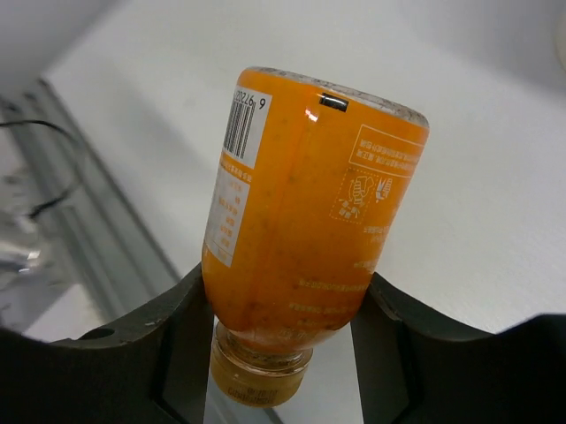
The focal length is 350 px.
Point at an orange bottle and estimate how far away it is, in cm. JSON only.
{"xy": [321, 155], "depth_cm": 9.4}
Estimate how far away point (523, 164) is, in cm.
25.0
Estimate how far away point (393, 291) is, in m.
0.104
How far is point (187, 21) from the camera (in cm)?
43.9
